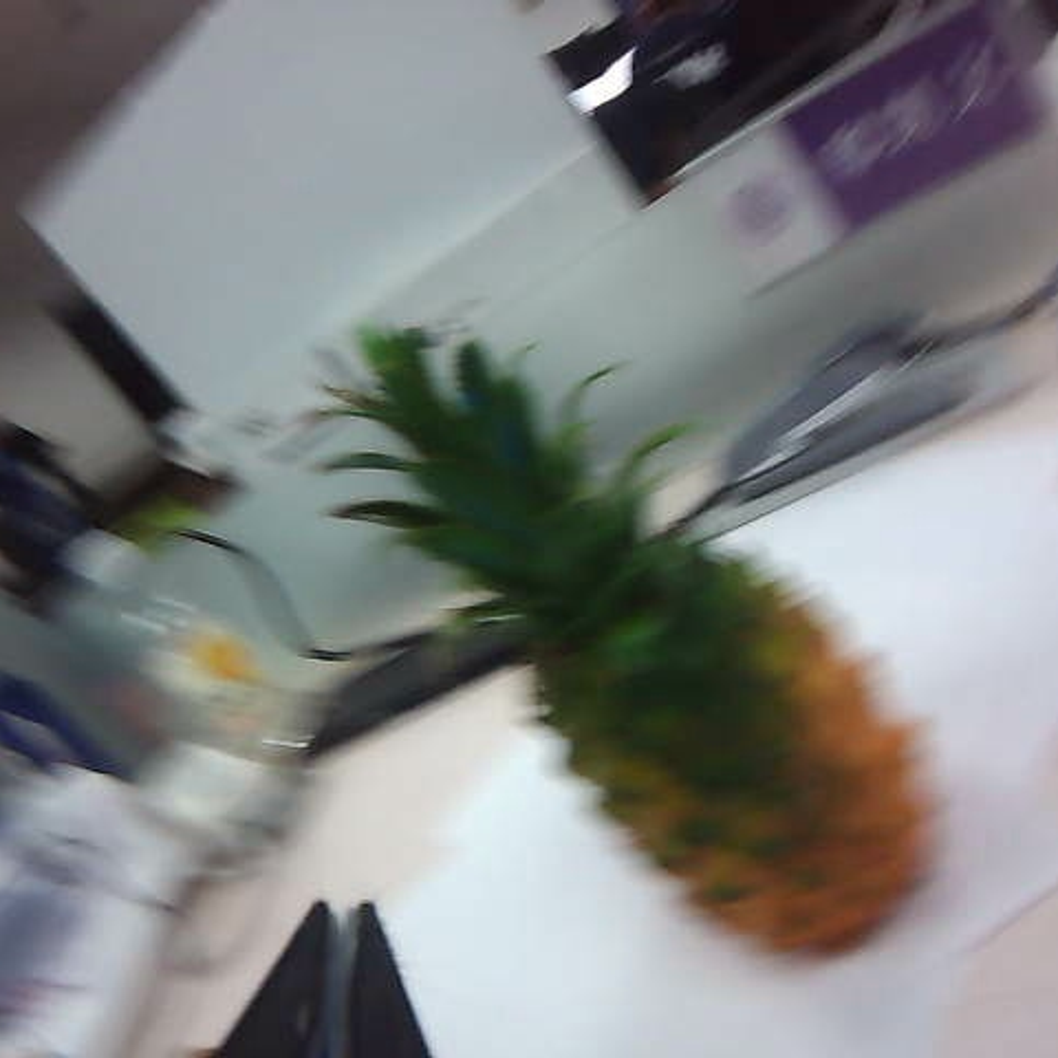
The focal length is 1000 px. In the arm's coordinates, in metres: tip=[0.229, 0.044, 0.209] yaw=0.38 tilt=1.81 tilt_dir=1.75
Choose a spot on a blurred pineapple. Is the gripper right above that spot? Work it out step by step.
Blurred pineapple: at (697, 717)
Where the gripper would land: below the image
Error right in the image ~ 0.024 m
Error up in the image ~ 0.166 m
Image right, in the arm's axes = (cos(yaw), sin(yaw)) = (cos(0.38), sin(0.38)) = (0.929, 0.371)
Image up, in the arm's axes = (-sin(yaw), cos(yaw)) = (-0.371, 0.929)
Move = error right * image right + error up * image up = 0.024 * (0.929, 0.371) + 0.166 * (-0.371, 0.929) = (-0.039, 0.163) m
Target = tip + move = (0.229, 0.044) + (-0.039, 0.163) = (0.190, 0.207) m
Length of the move = sqrt((-0.039)**2 + 0.163**2) = 0.168 m
Lined up (within 0.02 m)? 0.168 >= 0.02, so no
